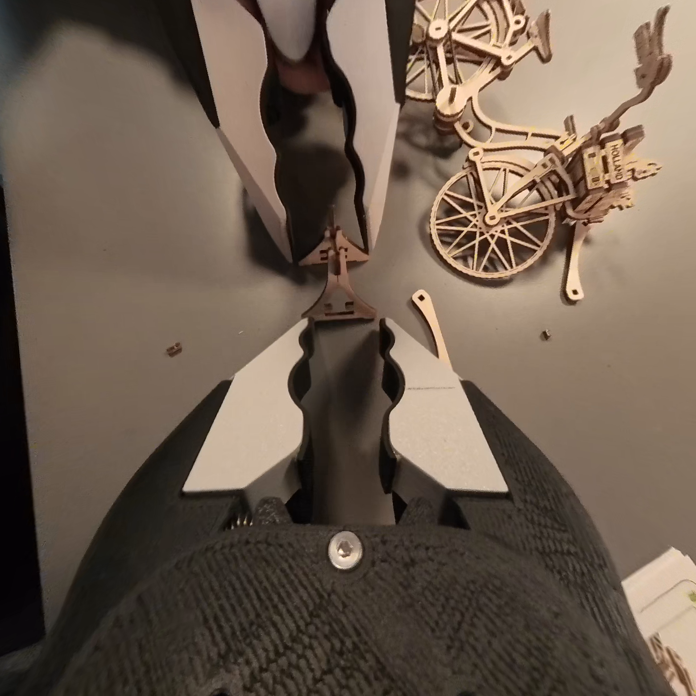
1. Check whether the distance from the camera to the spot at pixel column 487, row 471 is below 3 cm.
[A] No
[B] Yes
A
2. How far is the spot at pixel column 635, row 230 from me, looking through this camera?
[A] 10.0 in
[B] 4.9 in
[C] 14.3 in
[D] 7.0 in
D
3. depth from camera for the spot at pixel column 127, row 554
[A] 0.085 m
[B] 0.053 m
B
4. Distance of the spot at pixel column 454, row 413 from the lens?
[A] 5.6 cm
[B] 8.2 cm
B
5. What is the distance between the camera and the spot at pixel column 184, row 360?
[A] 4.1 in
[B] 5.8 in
B
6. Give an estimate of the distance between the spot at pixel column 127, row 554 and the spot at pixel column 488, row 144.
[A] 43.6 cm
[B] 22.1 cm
B
